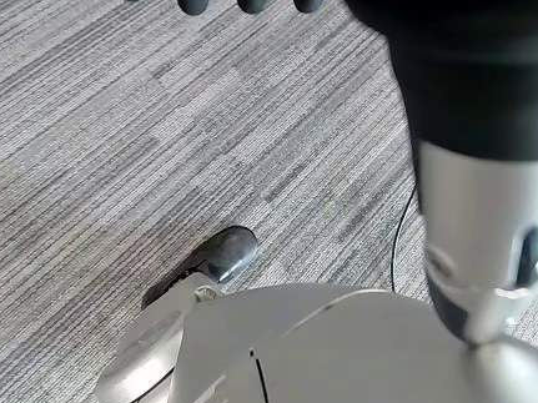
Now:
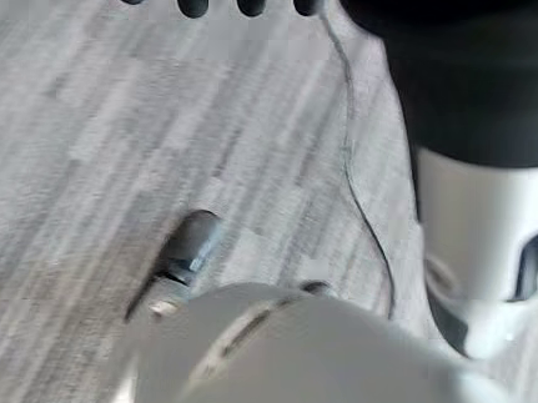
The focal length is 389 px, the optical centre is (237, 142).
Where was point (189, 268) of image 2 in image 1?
[218, 277]
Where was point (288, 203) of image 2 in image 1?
[325, 254]
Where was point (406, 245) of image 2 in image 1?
hidden
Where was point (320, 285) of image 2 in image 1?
hidden
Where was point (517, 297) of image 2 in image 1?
moved
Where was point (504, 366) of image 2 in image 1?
out of view
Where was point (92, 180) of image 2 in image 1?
[161, 162]
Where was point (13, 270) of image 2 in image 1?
[68, 213]
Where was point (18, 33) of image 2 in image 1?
[147, 16]
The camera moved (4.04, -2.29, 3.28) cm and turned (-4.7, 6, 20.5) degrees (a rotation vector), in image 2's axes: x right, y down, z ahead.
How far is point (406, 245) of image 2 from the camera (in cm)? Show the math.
Same point in image 1: hidden, so can't triangulate
Estimated depth ≈ 66.9 cm
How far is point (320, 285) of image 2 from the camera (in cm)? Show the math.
Same point in image 1: hidden, so can't triangulate
Estimated depth ≈ 62.1 cm
